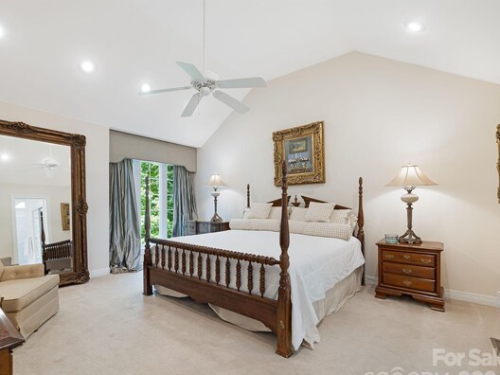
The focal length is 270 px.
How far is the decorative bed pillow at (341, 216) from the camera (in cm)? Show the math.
Endpoints: (330, 216), (350, 216)
Real span ≈ 28.1 cm
Span in the image = 350 - 330 = 20 px
Depth = focal length · real span / span in the image = 270 · 28.1 / 20 = 379.4 cm
